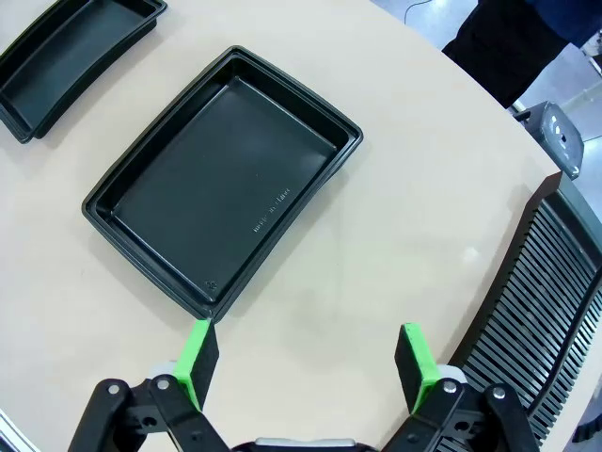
How far from the camera would you say the surface at (236, 88) is? Roughly is fine. Tell me briefly.
Answer: About 11 in.
What's the camera depth reading for the surface at (570, 281)? Roughly is fine. Tell me briefly.
Answer: Approximately 11 in.
Q: distance between the surface at (570, 281) and the surface at (257, 403)? Roughly is fine. Tell me briefly.
Answer: That's roughly 14 in.
Please tell me the depth of the surface at (150, 197) as seen from the camera. Roughly is fine. Tell me briefly.
Answer: That's 10 in.
